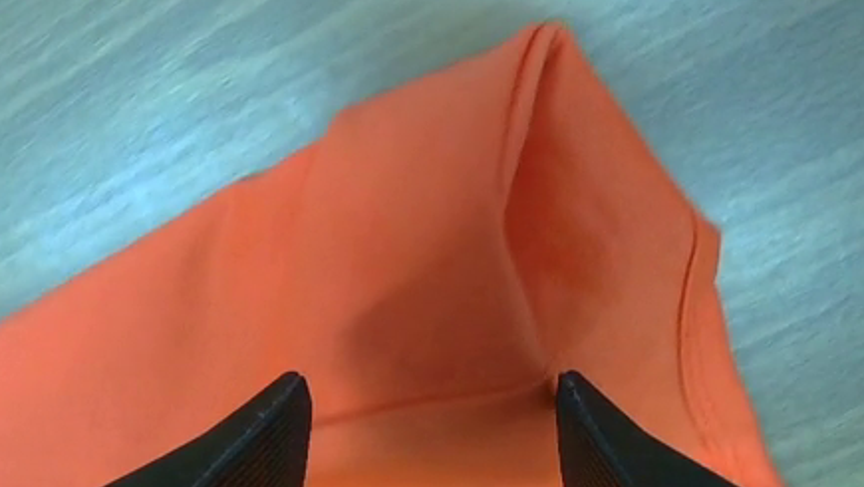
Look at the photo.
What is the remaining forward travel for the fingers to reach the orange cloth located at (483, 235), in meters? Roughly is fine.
Around 0.03 meters

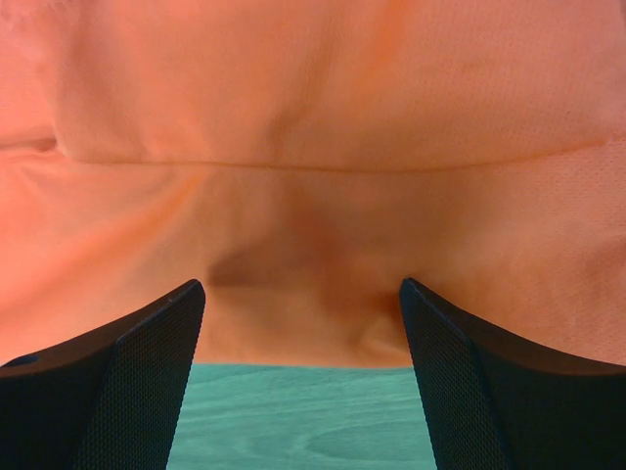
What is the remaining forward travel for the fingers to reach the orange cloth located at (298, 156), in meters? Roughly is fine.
Around 0.03 meters

